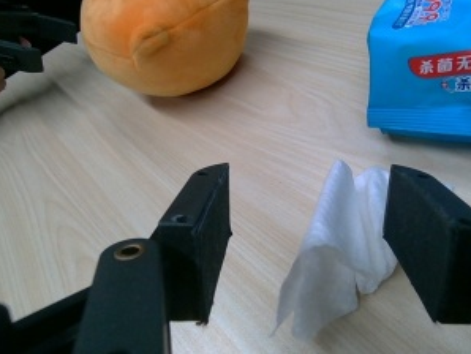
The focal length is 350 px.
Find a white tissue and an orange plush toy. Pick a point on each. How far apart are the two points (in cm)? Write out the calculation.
White tissue: pixel (345, 259), depth ~ 13.8 cm
Orange plush toy: pixel (165, 21), depth ~ 23.6 cm
Difference in the image plane ~ 17.2 cm
Depth difference = 23.6 - 13.8 = 9.8 cm
Distance = sqrt(difference in the image plane**2 + depth difference**2) = sqrt(17.2**2 + 9.8**2) = 19.8 cm
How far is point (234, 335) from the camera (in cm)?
15.6
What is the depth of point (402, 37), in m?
0.16
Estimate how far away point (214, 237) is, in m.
0.08
